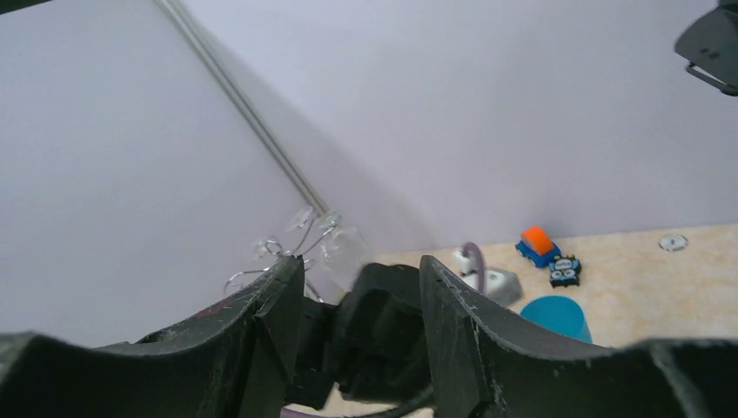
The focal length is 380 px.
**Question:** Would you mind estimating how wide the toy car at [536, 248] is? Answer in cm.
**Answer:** 7.9

